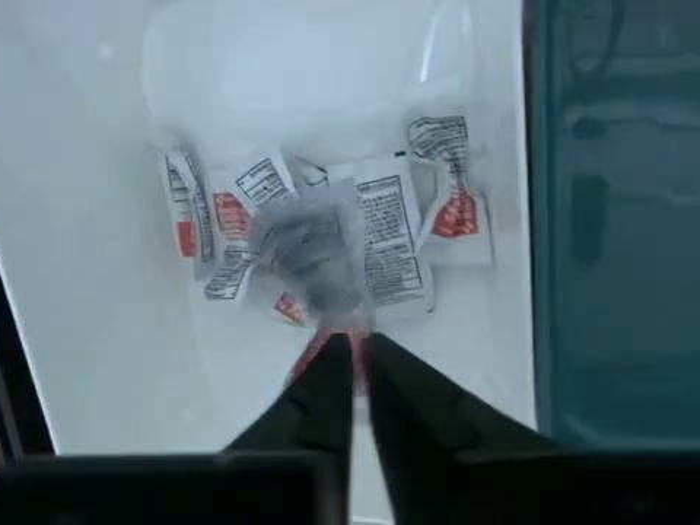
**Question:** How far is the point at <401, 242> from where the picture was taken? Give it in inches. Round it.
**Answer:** It's 6 in away.

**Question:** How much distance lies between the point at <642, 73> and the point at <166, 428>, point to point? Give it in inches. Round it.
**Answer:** Around 8 in.

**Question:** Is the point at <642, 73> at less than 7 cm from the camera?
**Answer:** No.

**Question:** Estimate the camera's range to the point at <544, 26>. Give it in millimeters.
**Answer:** The point at <544, 26> sits about 148 mm away.

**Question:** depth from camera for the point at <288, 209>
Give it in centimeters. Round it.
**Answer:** 16 cm.

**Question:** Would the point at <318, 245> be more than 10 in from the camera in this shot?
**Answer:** No.

